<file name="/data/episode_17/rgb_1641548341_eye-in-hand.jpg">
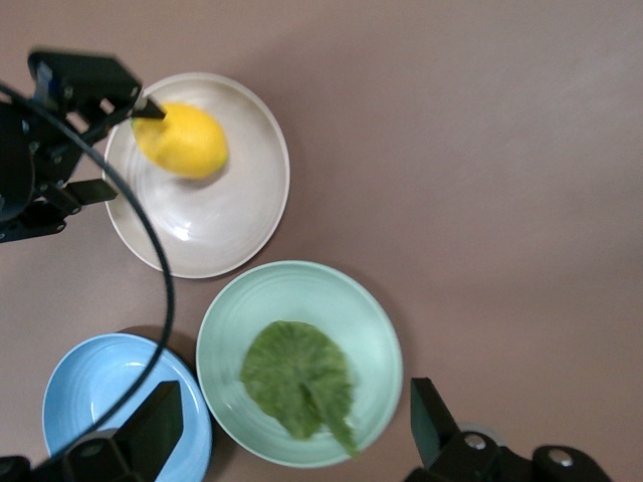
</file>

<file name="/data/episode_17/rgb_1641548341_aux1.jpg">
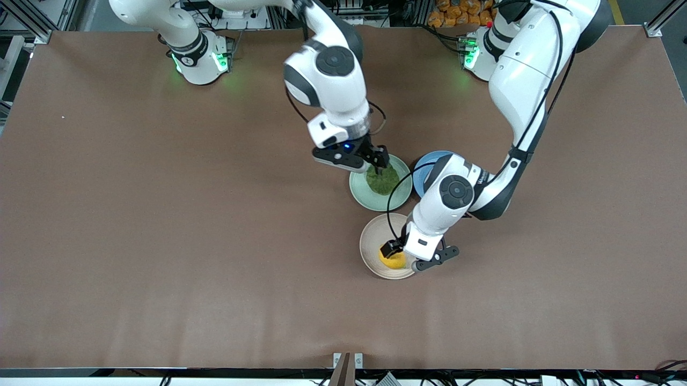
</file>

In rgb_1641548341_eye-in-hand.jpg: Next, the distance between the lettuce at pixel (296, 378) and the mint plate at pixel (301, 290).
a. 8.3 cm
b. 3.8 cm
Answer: a
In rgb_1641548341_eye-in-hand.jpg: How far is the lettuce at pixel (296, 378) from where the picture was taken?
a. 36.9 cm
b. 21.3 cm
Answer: a
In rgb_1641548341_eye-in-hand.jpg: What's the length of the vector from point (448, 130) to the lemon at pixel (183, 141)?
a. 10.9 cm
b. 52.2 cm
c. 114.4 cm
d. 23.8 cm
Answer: d
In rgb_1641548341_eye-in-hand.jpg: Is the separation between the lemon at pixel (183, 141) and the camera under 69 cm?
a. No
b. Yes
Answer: b
